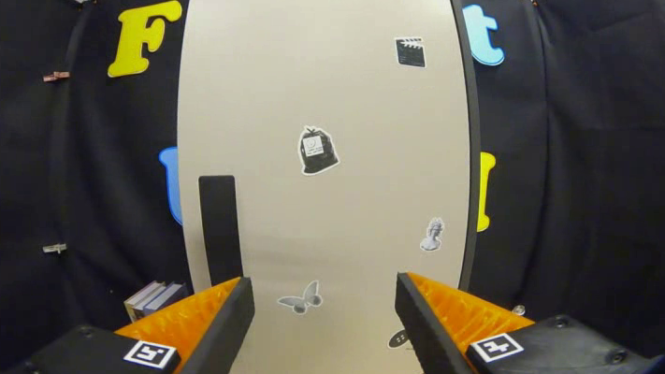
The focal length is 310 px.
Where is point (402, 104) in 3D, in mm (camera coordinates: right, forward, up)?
(77, 315, 101)

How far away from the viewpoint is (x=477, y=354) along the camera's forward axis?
0.073 metres

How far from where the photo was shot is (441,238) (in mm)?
358

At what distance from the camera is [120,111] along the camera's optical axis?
0.769m

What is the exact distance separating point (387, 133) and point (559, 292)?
1036mm

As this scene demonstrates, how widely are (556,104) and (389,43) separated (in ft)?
2.913

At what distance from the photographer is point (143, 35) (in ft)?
2.419

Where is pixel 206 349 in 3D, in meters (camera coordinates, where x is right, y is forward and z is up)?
(-0.043, 0.087, -0.068)

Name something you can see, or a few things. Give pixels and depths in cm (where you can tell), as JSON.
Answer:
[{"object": "dark handle", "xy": [219, 227]}, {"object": "closed shoe cabinet door", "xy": [325, 177], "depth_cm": 29.2}]

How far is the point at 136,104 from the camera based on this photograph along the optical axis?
0.772 metres

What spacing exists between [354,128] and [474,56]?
2.637ft

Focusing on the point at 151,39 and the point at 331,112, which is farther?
the point at 151,39

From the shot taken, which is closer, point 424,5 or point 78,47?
point 424,5

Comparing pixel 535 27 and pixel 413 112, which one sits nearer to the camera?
pixel 413 112

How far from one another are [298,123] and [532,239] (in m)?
1.068

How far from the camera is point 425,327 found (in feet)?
0.356

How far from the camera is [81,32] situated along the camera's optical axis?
2.290 ft

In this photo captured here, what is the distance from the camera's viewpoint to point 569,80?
0.736m
